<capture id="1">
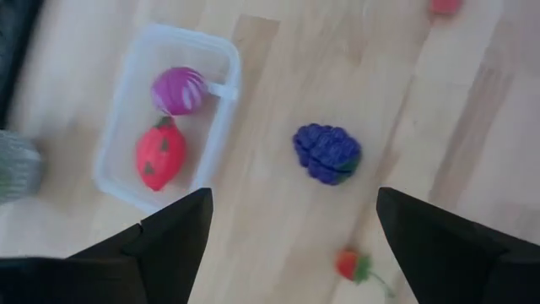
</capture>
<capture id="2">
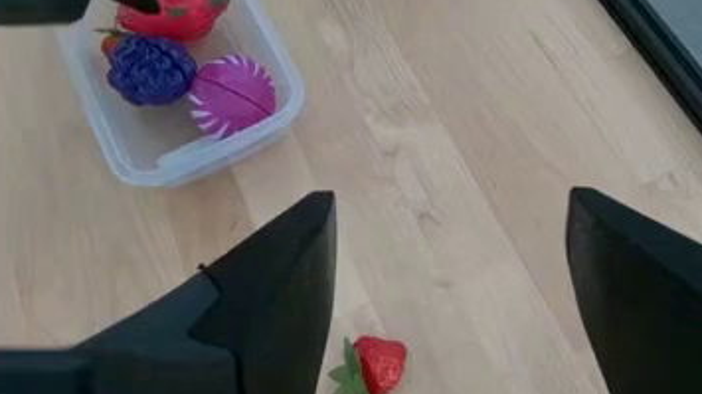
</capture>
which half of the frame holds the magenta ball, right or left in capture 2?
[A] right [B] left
B
